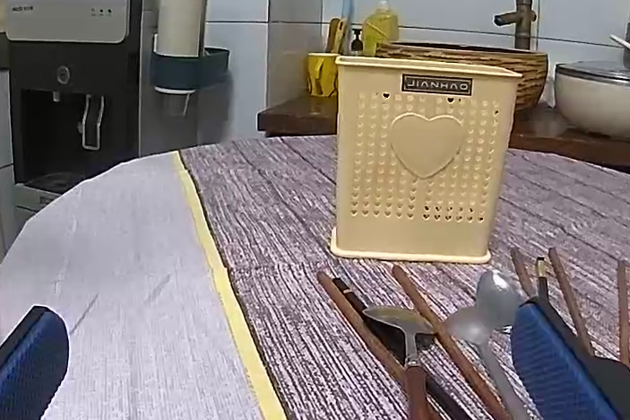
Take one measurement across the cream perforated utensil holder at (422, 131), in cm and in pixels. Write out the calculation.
Actual span ≈ 13.0 cm
Edges: (338, 155), (502, 164)
Span in the image = √((502 − 338)² + (164 − 155)²) = 164 px
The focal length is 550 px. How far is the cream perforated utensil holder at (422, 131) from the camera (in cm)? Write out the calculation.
Distance = focal length × actual span / span in the image = 550 × 13.0 / 164 = 43.6 cm
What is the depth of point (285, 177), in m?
0.643
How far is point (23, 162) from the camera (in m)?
1.067
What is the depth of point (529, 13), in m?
1.243
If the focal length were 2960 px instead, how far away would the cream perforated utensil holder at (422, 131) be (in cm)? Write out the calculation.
Distance = focal length × actual span / span in the image = 2960 × 13.0 / 164 = 234.6 cm
